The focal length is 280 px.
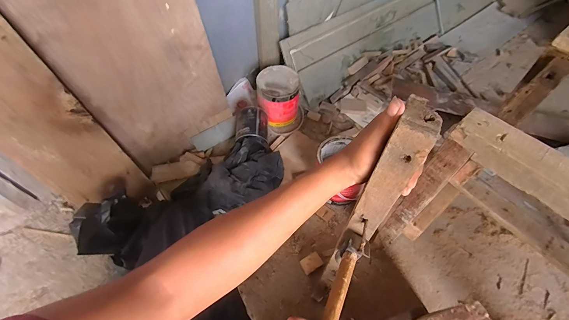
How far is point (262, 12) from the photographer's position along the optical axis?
91.7 cm

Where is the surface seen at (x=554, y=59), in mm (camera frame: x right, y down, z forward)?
(474, -176, 489)

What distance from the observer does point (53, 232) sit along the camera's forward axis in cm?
85.1

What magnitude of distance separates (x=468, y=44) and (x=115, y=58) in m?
1.492

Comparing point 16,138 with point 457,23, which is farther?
point 457,23

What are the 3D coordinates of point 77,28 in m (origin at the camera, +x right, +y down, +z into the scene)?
(-0.442, -0.281, 0.594)

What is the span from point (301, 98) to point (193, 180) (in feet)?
1.678

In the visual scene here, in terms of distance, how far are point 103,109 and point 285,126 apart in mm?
578

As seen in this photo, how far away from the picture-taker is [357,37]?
1.137 metres

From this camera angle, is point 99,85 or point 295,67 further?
point 295,67

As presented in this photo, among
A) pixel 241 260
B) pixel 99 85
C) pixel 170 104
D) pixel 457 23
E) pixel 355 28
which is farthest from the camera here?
pixel 457 23

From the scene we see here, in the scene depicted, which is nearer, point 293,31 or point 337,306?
point 337,306

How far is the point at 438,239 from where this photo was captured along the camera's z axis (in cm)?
79.8

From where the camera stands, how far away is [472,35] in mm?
1377

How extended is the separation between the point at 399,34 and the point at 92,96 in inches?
47.69

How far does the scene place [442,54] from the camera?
1.253 m

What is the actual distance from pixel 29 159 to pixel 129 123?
233 mm

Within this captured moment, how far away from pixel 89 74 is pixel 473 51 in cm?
154.4

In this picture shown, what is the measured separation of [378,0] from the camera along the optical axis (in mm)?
1166

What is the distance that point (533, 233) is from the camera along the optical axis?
527 mm

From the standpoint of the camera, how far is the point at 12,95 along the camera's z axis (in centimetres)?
55.2

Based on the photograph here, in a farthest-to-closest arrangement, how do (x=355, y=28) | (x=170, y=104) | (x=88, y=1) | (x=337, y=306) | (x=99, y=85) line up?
1. (x=355, y=28)
2. (x=170, y=104)
3. (x=99, y=85)
4. (x=88, y=1)
5. (x=337, y=306)

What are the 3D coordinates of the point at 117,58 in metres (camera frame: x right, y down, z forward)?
(-0.411, -0.250, 0.684)
